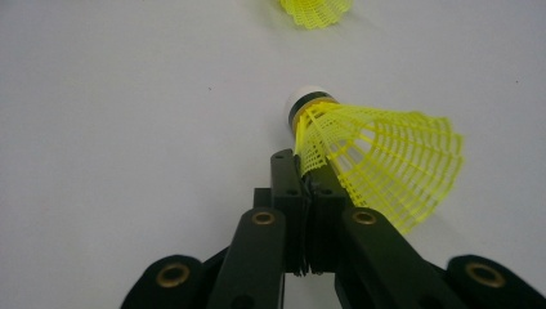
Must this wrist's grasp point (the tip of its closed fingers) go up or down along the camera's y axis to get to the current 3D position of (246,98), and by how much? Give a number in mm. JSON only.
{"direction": "up", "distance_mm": 39}

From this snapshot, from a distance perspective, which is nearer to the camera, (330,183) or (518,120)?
(330,183)

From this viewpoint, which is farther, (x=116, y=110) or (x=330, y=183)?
(x=116, y=110)

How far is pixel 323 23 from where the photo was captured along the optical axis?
0.219 m

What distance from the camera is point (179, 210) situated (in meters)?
0.122

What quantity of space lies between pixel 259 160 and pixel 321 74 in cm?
8.1

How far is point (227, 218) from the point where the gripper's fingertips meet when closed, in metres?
0.037

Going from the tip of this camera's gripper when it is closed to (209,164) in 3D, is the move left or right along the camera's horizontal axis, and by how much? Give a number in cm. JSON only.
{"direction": "left", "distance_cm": 4.0}

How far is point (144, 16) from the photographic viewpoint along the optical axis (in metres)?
0.206

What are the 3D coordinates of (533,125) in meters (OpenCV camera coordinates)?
(0.164, -0.018, 0.175)

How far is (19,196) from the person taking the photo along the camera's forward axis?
119 millimetres

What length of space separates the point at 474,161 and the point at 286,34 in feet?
0.486

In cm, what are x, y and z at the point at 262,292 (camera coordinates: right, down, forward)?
(-0.2, 2.4, 4.9)

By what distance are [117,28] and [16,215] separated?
0.453ft

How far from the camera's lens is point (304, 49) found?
19.9 centimetres

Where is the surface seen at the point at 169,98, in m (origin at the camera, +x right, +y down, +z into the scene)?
(-0.059, -0.032, 0.160)

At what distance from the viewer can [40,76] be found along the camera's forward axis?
161 mm

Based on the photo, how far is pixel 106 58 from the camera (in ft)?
0.574

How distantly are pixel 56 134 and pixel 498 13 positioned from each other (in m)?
0.361

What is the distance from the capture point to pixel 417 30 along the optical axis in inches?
9.02

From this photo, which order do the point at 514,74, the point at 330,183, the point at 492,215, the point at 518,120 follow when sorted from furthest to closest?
1. the point at 514,74
2. the point at 518,120
3. the point at 492,215
4. the point at 330,183

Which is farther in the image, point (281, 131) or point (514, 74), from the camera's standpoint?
point (514, 74)

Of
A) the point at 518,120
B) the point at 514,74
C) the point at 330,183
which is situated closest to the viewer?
the point at 330,183

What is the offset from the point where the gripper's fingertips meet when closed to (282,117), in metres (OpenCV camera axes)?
(-0.003, -0.027, 0.047)

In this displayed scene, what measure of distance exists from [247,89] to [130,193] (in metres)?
0.088

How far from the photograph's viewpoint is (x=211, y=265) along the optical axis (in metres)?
0.062

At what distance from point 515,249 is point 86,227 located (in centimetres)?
18.7
